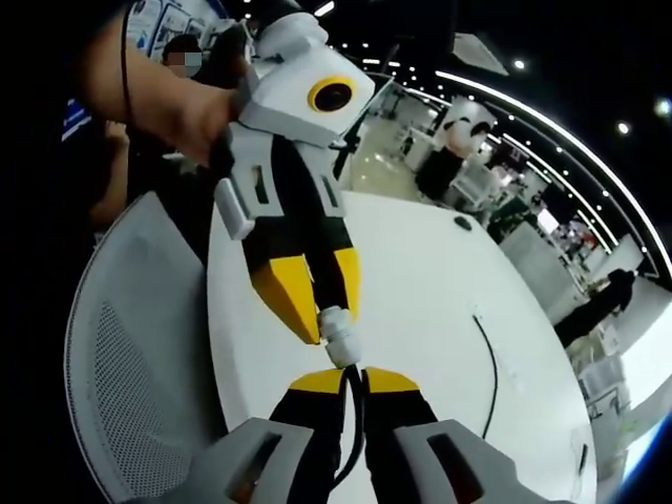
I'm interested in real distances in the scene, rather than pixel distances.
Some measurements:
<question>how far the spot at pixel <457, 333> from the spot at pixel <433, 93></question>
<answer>637.2 centimetres.</answer>
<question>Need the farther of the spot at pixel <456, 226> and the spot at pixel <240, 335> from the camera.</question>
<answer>The spot at pixel <456, 226>.</answer>
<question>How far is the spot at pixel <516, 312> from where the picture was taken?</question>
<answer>60.7 centimetres.</answer>
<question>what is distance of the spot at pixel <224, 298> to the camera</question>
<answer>30.6 centimetres.</answer>
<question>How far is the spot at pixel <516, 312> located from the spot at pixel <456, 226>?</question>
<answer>44.5 centimetres.</answer>
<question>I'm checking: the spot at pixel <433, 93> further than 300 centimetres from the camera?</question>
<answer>Yes.</answer>
